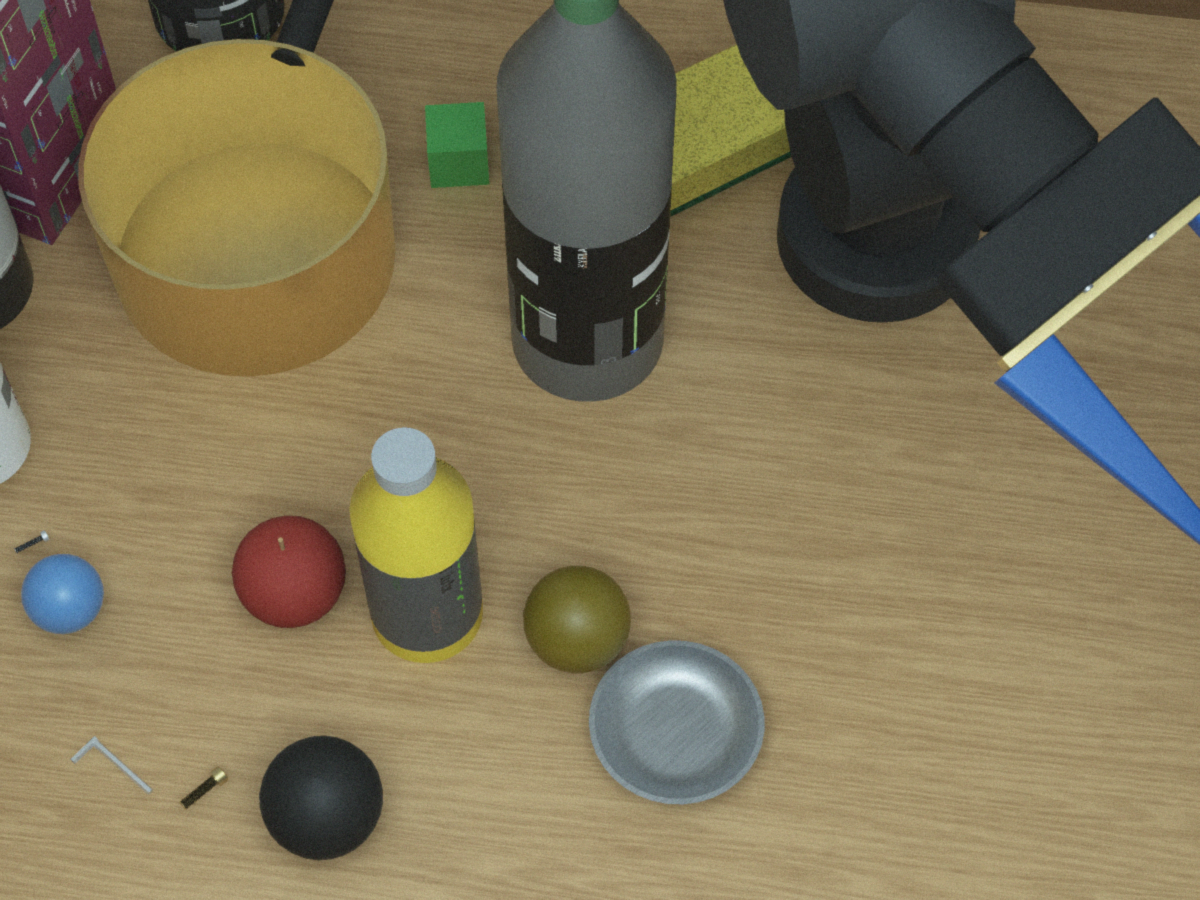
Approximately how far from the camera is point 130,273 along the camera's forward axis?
1.23m

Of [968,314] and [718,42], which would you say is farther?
[718,42]

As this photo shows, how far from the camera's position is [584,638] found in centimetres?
116.3

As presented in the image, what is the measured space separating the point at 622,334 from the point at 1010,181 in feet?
1.19

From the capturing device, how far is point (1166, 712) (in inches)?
47.08

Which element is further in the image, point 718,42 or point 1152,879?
point 718,42

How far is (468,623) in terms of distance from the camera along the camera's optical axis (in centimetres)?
119.2

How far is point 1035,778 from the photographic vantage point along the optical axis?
1178 mm

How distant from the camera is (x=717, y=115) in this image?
1338 mm

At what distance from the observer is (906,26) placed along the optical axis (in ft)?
2.98

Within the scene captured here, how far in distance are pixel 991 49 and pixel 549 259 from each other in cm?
32.4

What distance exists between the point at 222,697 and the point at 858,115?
45.5cm

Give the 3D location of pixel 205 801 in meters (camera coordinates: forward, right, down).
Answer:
(1.170, -0.204, 0.182)

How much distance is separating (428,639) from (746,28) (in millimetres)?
388

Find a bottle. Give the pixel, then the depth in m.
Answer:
(417, 549), 1.098 m

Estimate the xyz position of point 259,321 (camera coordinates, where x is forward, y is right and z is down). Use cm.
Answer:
(124.3, -18.7, -7.0)

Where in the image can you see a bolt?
[205, 787]

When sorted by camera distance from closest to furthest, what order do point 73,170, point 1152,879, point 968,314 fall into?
point 968,314 < point 1152,879 < point 73,170

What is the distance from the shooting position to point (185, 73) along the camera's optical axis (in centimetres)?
130.1
